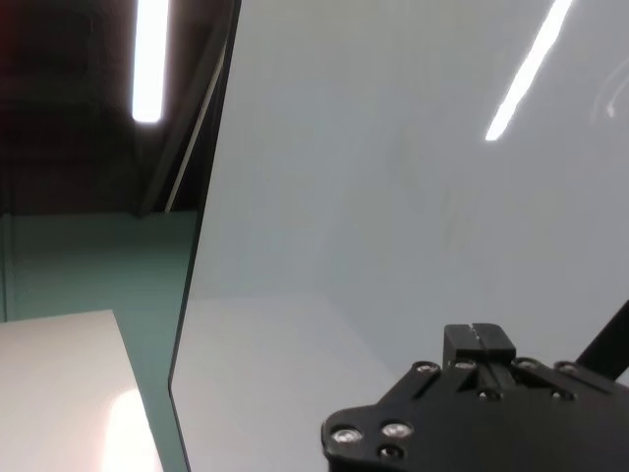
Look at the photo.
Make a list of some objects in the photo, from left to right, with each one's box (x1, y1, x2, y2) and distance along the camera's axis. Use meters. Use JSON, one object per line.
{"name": "glossy white panel", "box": [0, 312, 162, 472], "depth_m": 1.527}
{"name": "fluorescent ceiling light", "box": [133, 0, 169, 123], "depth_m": 1.821}
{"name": "glossy white panel", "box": [174, 0, 629, 470], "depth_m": 0.339}
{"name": "fluorescent ceiling light", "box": [486, 0, 573, 141], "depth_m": 0.247}

